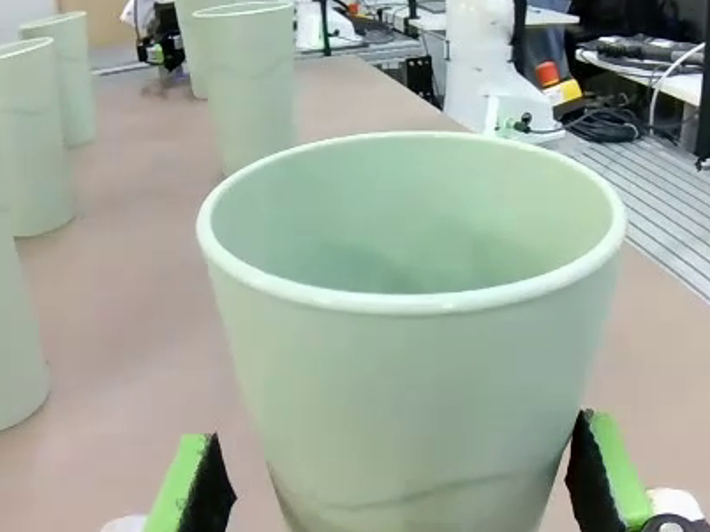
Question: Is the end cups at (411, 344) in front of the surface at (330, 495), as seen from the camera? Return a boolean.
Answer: True

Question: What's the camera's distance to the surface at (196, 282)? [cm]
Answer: 42.6 cm

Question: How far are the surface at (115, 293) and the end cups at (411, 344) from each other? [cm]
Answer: 36.9 cm

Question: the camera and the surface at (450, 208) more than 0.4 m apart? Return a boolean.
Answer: False

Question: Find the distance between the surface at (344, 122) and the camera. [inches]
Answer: 29.0 in

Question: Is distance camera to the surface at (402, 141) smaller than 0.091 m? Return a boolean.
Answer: False

